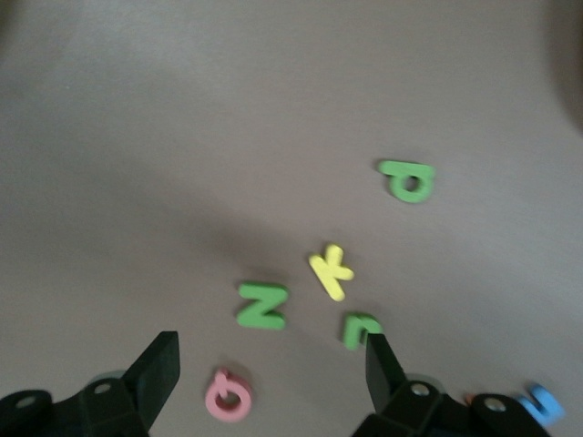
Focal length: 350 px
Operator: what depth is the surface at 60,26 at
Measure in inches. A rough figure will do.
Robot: Maybe 8 in.
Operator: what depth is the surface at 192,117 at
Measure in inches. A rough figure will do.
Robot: Maybe 9 in.
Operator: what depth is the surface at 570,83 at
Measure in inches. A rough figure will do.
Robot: Maybe 8 in.
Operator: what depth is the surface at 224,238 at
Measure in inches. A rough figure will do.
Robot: Maybe 9 in.
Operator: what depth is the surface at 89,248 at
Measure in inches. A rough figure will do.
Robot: Maybe 9 in.
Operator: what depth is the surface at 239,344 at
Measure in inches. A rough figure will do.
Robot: Maybe 10 in.
